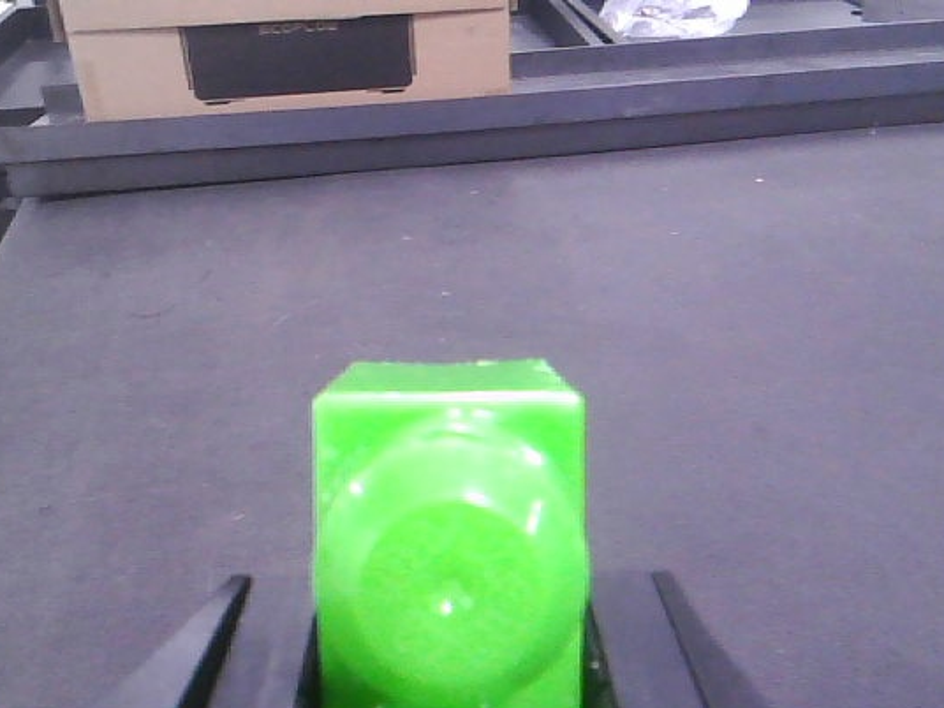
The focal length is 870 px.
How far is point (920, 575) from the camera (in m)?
0.515
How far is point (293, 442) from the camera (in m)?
0.630
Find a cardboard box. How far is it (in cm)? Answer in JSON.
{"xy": [148, 57], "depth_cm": 92.1}
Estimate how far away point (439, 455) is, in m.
0.096
